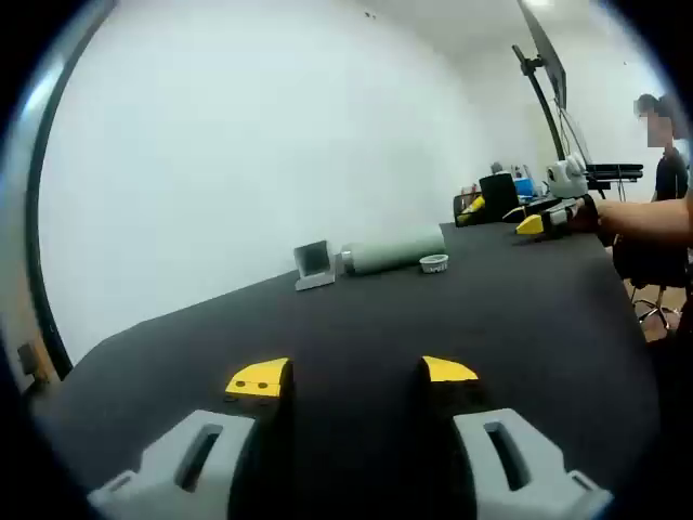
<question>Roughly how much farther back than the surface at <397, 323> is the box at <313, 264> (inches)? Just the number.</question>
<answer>9.1</answer>
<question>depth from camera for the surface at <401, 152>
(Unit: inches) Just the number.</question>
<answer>37.6</answer>
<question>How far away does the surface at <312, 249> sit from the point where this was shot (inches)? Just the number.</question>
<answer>16.2</answer>
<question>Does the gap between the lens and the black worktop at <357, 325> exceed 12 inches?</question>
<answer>no</answer>
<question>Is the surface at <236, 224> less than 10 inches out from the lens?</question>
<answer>no</answer>
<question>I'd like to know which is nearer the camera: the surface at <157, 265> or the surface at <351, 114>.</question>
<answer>surface at <157, 265></answer>
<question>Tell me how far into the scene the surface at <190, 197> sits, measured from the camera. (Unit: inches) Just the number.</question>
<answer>17.9</answer>
